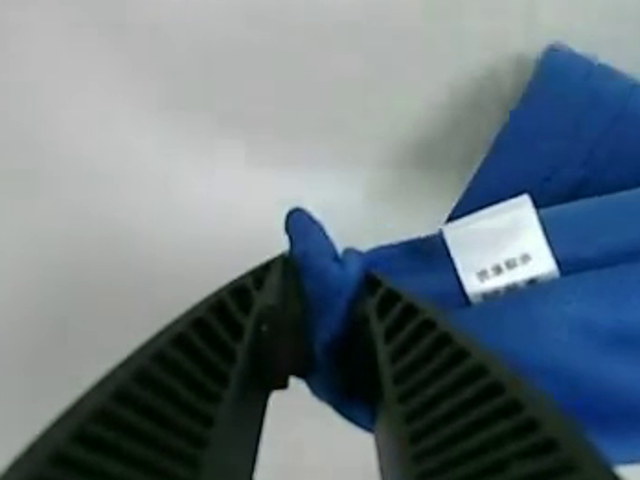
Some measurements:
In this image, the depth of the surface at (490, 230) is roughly 14.7 centimetres.
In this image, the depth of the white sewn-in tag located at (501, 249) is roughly 14.7 centimetres.
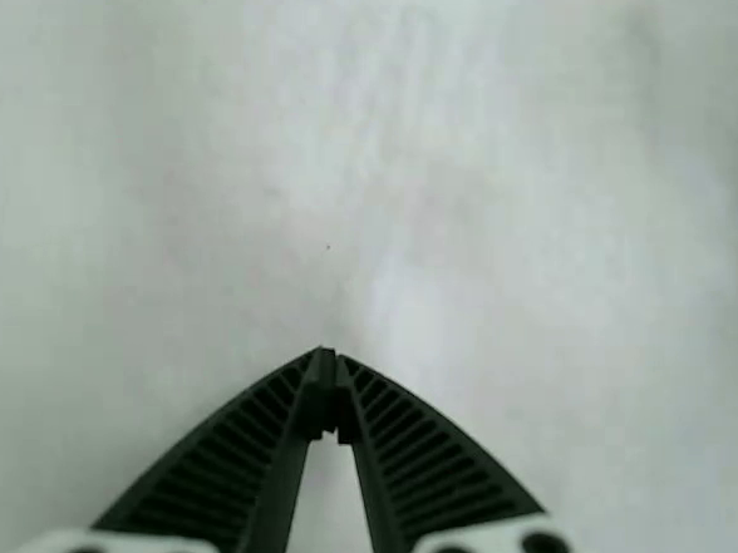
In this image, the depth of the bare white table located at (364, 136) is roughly 14.8 centimetres.
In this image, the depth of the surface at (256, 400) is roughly 10.7 centimetres.
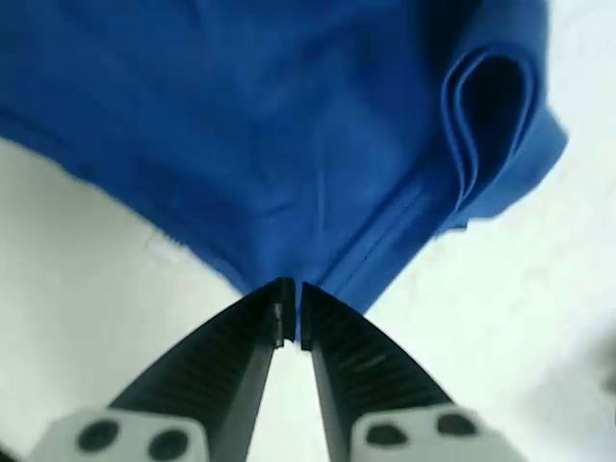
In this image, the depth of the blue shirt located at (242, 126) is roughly 16.2 centimetres.
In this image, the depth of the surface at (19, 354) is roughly 20.8 centimetres.
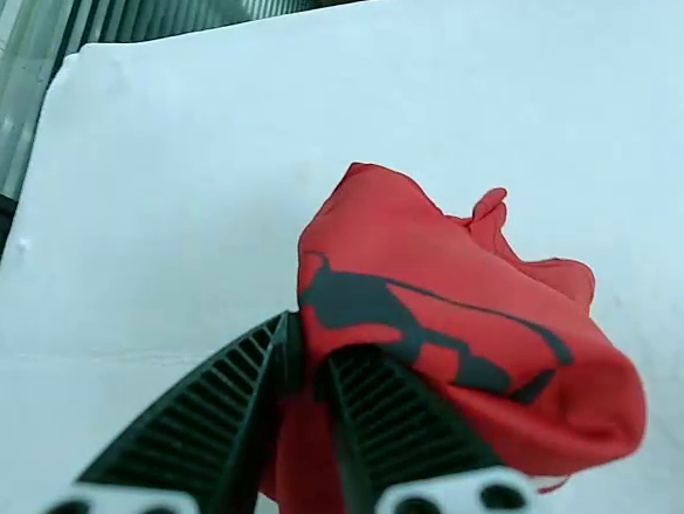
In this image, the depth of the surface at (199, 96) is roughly 48.8 centimetres.
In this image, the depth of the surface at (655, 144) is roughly 35.7 centimetres.
